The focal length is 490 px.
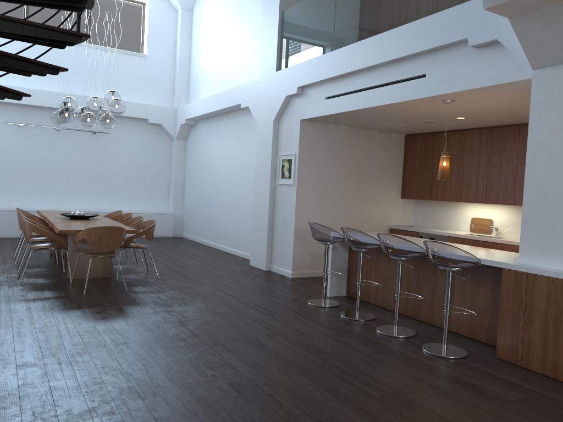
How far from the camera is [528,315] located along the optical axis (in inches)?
160

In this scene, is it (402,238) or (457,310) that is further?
(457,310)

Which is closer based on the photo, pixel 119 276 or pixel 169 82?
pixel 119 276

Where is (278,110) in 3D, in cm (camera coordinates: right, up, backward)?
(-5, 166, -804)

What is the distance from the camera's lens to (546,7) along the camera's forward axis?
373 cm

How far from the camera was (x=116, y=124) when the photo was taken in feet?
40.0

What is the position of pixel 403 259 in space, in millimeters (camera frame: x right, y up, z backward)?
(1213, -484, -4854)

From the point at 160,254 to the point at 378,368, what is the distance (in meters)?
6.41

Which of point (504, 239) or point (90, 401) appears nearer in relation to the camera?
point (90, 401)

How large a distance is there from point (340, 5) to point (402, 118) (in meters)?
1.80

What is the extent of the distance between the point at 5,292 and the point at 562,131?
20.0 ft

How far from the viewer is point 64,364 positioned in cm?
364

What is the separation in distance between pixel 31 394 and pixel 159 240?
8838 millimetres

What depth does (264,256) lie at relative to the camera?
8349 millimetres

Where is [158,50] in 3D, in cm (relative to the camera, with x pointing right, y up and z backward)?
(-318, 416, -1260)

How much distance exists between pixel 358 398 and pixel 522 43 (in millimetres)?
3169

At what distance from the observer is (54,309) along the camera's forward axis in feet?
16.9

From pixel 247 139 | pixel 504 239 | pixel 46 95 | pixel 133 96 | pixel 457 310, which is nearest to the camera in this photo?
pixel 457 310

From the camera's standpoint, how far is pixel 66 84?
11.6 m

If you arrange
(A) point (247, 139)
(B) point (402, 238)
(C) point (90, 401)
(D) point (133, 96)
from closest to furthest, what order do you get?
(C) point (90, 401) < (B) point (402, 238) < (A) point (247, 139) < (D) point (133, 96)

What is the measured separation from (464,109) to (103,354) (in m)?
4.86

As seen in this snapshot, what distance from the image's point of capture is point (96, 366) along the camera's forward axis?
11.9ft

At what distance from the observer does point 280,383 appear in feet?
11.5
